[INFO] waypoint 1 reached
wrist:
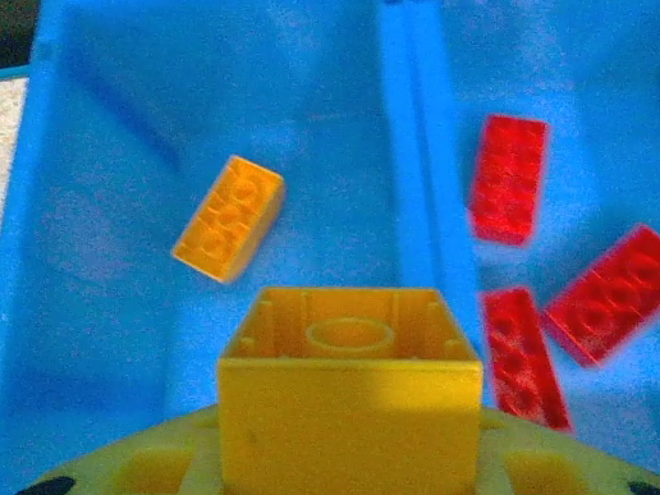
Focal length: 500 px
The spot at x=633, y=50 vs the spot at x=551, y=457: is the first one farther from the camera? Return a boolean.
True
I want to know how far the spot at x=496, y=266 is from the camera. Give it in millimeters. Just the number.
252
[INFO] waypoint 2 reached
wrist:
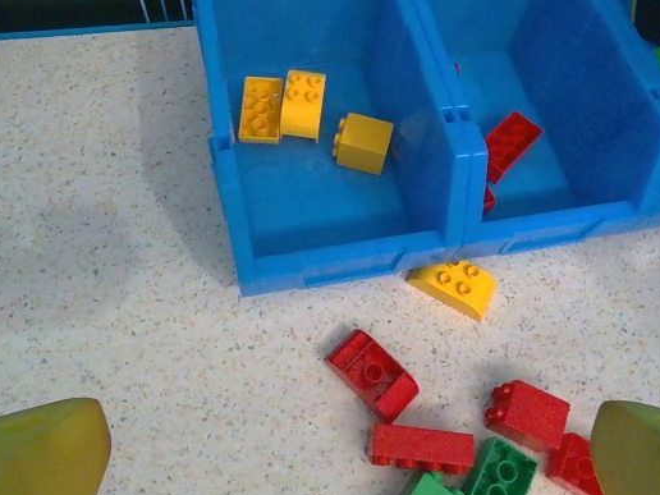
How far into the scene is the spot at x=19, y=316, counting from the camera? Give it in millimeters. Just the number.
353
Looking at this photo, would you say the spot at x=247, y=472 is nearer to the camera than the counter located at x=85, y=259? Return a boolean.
True
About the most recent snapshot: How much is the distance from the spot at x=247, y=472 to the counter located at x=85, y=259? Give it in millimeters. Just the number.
196
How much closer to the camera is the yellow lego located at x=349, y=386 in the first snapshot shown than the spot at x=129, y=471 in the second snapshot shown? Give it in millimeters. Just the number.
262
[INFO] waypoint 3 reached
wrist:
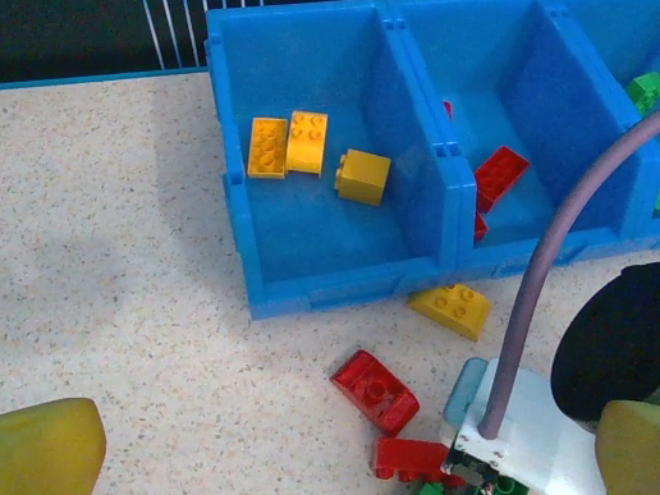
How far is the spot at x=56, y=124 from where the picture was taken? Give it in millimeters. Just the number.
478
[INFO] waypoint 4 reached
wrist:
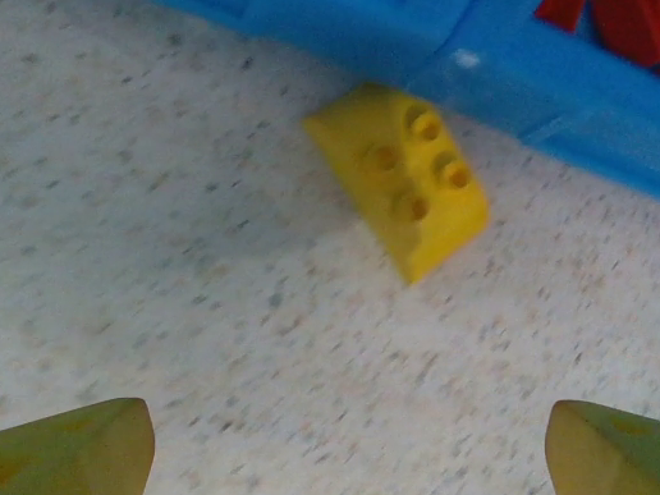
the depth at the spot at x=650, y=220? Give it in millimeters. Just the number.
189
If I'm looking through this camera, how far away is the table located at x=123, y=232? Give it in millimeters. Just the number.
143
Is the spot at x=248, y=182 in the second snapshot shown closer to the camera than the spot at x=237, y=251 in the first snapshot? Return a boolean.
False
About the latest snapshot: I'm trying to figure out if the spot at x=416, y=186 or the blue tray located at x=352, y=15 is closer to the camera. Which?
blue tray located at x=352, y=15
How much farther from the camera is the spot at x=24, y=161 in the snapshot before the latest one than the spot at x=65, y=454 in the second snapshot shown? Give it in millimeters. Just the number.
373
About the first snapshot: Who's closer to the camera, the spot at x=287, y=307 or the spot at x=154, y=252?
spot at x=287, y=307
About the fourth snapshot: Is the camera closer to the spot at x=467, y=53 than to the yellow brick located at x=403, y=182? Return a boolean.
True
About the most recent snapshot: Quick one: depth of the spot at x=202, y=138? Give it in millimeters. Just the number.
149
